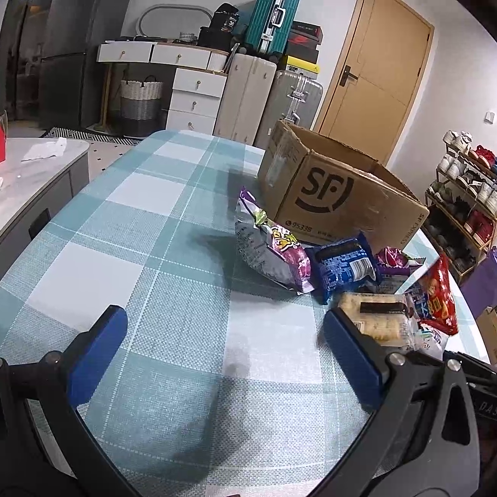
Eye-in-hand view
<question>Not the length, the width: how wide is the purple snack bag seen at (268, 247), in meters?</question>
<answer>0.050 m or so.</answer>
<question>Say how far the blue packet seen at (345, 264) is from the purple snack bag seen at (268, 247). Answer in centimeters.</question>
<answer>Around 9.9 cm, point to point.</answer>
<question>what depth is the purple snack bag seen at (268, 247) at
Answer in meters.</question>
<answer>0.197 m or so.</answer>
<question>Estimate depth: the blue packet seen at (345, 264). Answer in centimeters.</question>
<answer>The camera is 22.9 cm from the blue packet seen at (345, 264).</answer>
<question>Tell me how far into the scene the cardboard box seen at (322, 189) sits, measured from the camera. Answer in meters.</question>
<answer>I'd estimate 0.254 m.</answer>
